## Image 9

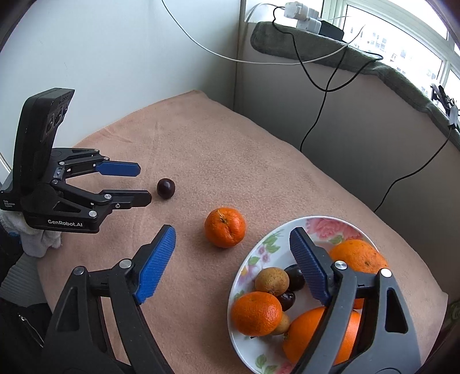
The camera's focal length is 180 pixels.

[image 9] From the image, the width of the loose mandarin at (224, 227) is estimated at four centimetres.
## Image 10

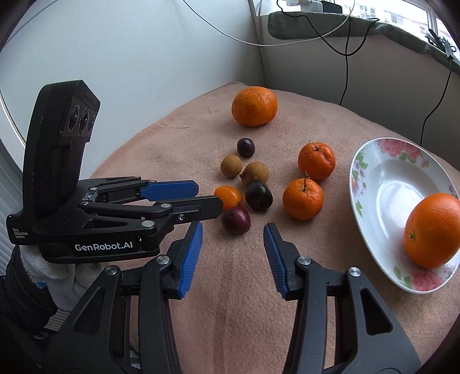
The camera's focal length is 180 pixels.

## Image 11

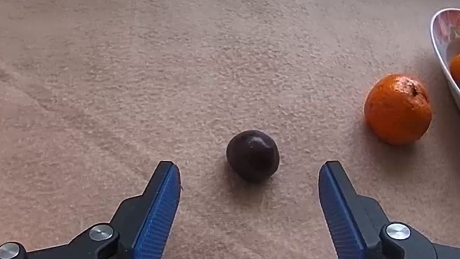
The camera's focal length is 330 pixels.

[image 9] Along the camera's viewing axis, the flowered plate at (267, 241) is fifteen centimetres out.
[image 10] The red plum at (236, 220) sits fifteen centimetres from the camera.
